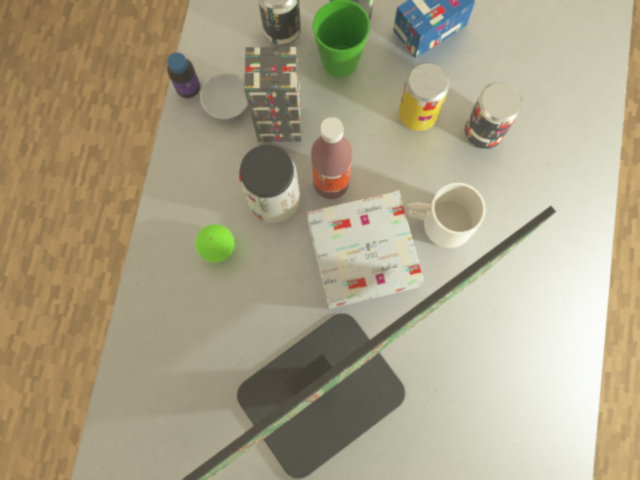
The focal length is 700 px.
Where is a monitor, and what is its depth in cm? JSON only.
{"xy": [346, 399], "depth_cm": 106.2}
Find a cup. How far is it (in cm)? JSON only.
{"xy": [340, 33], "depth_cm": 117.7}
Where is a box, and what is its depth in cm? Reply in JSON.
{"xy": [364, 249], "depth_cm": 105.6}
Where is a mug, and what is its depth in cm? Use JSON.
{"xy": [452, 213], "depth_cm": 113.4}
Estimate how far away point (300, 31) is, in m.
1.211
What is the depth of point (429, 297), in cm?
63.3
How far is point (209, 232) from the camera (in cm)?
107.9
